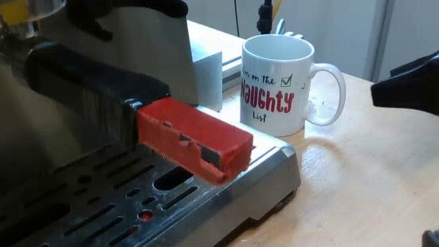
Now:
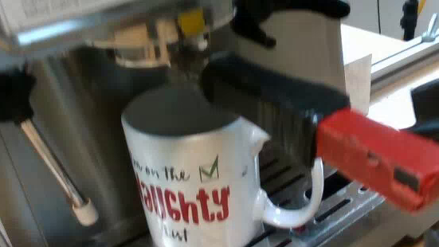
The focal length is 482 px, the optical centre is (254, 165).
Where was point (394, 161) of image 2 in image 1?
[201, 142]
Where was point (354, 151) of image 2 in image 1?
[168, 135]
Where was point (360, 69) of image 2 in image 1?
[210, 66]
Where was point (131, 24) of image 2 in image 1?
out of view
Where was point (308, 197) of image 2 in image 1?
[157, 187]
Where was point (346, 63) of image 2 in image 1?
[195, 60]
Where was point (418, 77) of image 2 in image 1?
hidden
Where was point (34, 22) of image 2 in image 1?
out of view
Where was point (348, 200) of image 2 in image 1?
[195, 187]
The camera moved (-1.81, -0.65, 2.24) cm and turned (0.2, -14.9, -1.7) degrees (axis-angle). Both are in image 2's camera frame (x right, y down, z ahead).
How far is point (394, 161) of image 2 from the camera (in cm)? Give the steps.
In image 1: (201, 142)
Lens distortion: small
Corrected for the turn = (201, 142) rotated by (-0.2, 14.9, 1.7) degrees = (328, 144)
Parallax in x = 328 - 394 = -66 px
Pixels from centre = 328 - 254 = 74 px
Depth = (focal length · move right - pixels from centre · move ahead) / parallax = (482 · (-1.81) - 74 · 2.24) / (-66) = (-872.42 - 165.76) / (-66) = -1038.18 / (-66) = 15.7 cm
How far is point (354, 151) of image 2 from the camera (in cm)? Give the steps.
In image 1: (168, 135)
Lens distortion: small
Corrected for the turn = (168, 135) rotated by (-0.2, 14.9, 1.7) degrees = (295, 136)
Parallax in x = 295 - 354 = -59 px
Pixels from centre = 295 - 254 = 41 px
Depth = (focal length · move right - pixels from centre · move ahead) / parallax = (482 · (-1.81) - 41 · 2.24) / (-59) = (-872.42 - 91.84) / (-59) = -964.26 / (-59) = 16.3 cm
